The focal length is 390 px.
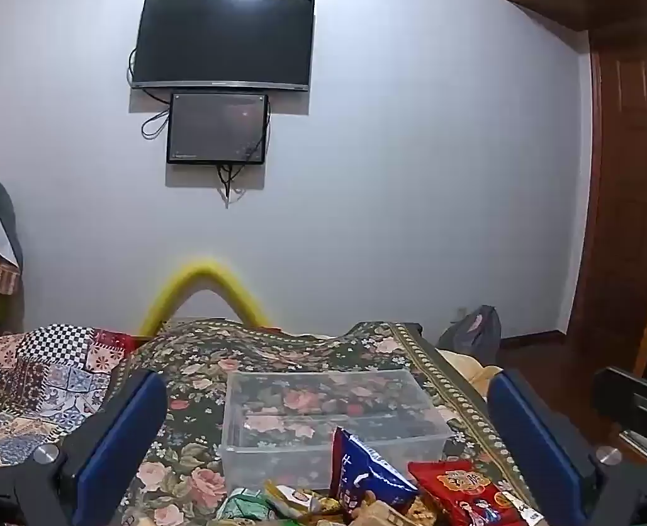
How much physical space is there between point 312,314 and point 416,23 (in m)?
1.467

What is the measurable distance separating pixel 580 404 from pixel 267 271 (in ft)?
5.357

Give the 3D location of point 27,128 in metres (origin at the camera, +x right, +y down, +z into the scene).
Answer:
(-1.307, -0.586, 1.258)

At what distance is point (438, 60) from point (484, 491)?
1807 mm

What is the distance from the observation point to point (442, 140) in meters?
1.707

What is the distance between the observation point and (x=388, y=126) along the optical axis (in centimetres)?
163.5

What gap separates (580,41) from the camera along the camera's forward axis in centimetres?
174.8

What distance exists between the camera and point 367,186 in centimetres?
167.7

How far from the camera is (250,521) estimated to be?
29.4 cm

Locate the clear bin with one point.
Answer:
(335, 421)

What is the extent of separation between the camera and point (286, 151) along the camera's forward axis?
156.4 cm

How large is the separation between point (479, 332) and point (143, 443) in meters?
1.734

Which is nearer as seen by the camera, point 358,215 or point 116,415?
point 116,415

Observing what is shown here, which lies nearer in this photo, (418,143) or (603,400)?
(603,400)

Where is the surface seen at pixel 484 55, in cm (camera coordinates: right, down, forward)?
(82.5, -106.3, 165.7)

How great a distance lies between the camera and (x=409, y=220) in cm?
175.9

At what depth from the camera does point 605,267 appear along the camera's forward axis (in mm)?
1785

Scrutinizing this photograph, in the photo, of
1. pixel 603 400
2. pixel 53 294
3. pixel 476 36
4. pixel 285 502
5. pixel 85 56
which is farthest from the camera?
pixel 476 36
